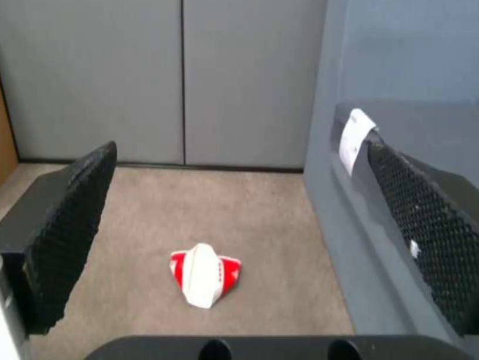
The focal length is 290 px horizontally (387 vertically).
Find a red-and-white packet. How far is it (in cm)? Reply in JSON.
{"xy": [205, 275], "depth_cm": 63.0}
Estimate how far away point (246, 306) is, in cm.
62.8
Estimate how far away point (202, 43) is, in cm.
85.8
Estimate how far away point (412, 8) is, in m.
0.631
